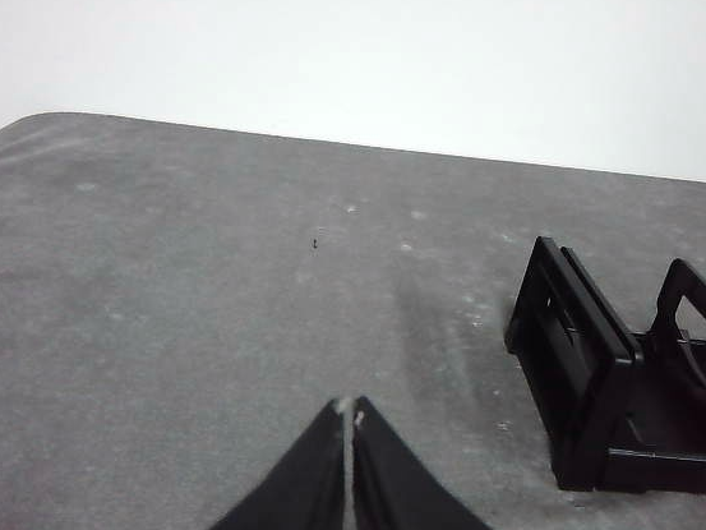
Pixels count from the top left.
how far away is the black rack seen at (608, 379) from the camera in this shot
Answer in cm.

Around 24.8 cm.

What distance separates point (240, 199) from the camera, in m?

Around 0.536 m.

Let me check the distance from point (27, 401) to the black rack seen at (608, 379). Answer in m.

Around 0.276 m.

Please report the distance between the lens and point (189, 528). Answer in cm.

Around 23.8 cm.

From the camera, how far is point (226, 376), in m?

Around 0.321 m.

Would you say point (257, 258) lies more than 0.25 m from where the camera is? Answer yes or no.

Yes.

